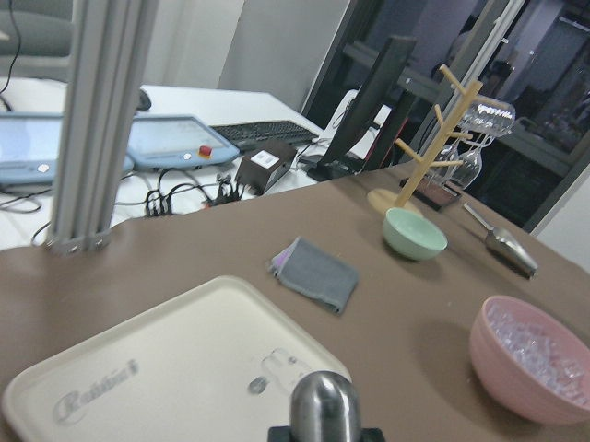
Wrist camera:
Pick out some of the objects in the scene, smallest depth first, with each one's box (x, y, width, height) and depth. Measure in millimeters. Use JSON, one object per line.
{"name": "white plastic tray", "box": [2, 276, 347, 166], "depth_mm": 414}
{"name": "pink bowl", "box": [469, 296, 121, 129], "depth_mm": 476}
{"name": "gray cloth", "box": [270, 237, 89, 77], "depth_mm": 561}
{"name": "green bowl", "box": [383, 207, 64, 54], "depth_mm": 724}
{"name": "black power adapter box", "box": [236, 139, 61, 55], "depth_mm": 795}
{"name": "metal ice scoop", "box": [464, 203, 74, 74], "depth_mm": 871}
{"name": "black computer monitor", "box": [307, 35, 109, 145], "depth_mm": 920}

